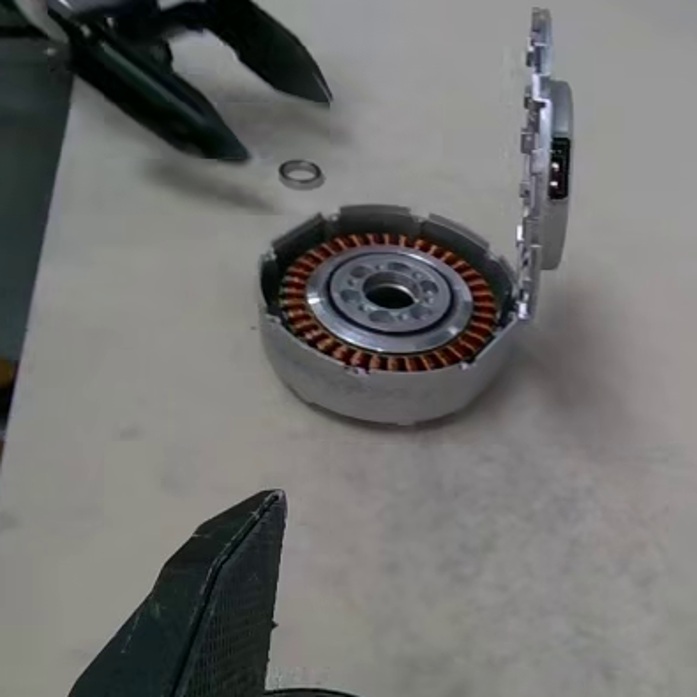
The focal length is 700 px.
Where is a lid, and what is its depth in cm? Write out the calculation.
Location: (546, 131)
Edge pixels: (525, 163), (571, 165)
Apparent size = sqrt((571 - 525)**2 + (165 - 163)**2) = 46 px
Actual size ~ 1.1 cm
Depth = focal length * actual size / apparent size = 700 * 1.1 / 46 = 16.7 cm
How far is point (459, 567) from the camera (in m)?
0.184
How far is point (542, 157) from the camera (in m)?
0.166
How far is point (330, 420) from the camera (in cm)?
21.2
